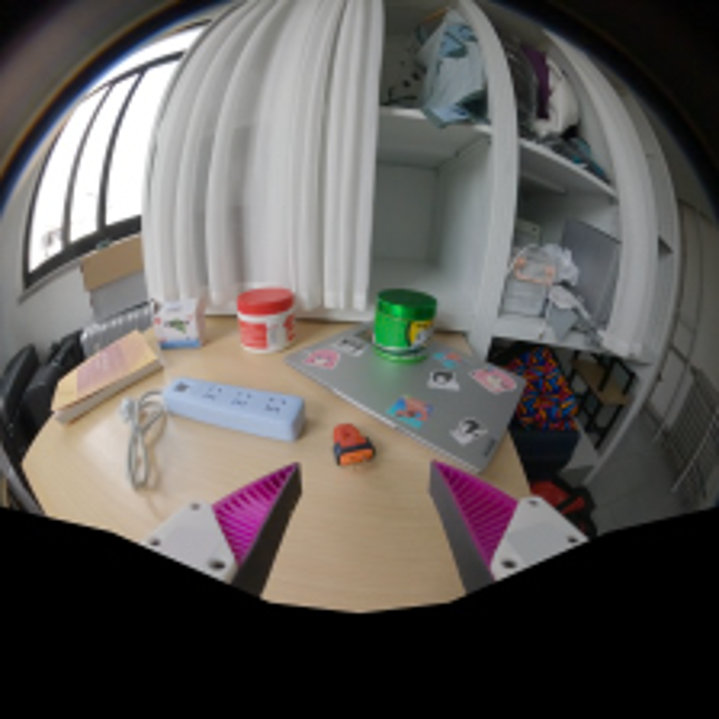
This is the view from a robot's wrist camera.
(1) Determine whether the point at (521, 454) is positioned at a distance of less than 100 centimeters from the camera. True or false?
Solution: True
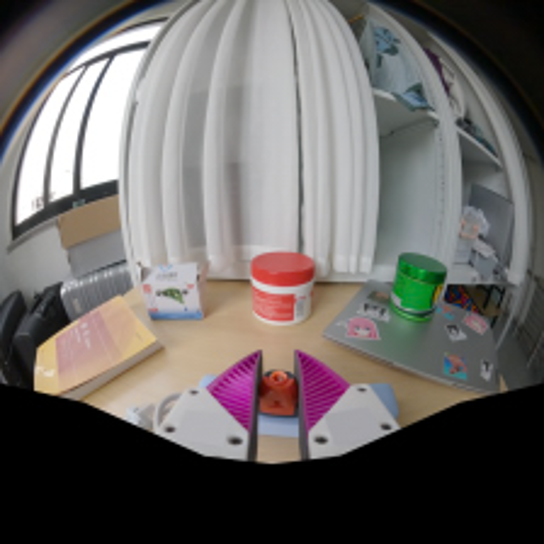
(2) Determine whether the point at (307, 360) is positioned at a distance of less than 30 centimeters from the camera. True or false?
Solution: True
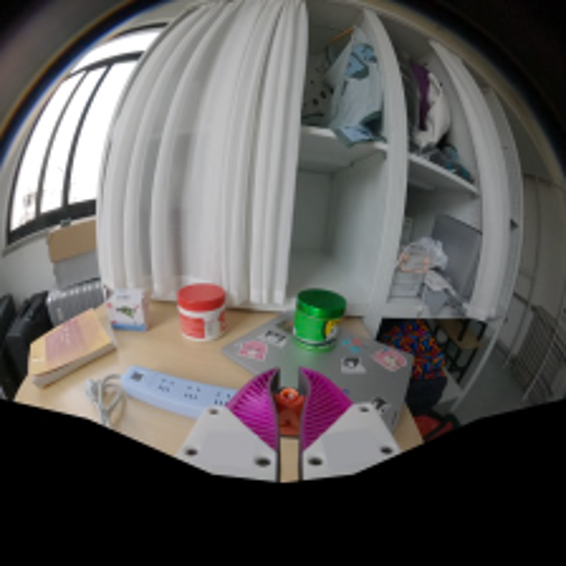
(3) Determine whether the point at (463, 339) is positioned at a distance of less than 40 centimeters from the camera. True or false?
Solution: False
